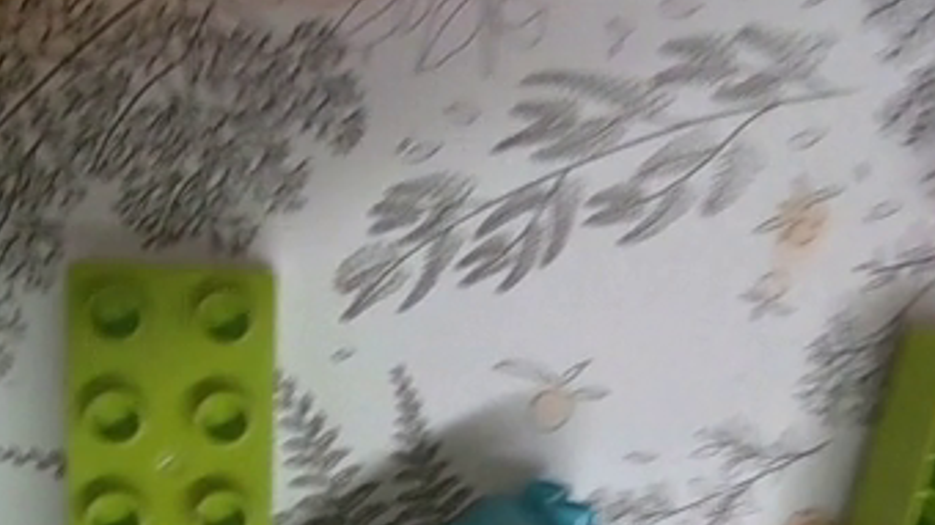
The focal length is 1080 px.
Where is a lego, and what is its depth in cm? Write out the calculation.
Position in the image: (171, 457)
Opposite edges: (67, 460), (273, 460)
Apparent span = 273 - 67 = 206 px
Real span ≈ 3.1 cm
Distance = focal length × real span / apparent span = 1080 × 3.1 / 206 = 16.3 cm
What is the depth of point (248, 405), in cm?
16.9
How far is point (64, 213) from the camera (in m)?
0.179
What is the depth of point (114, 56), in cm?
17.8
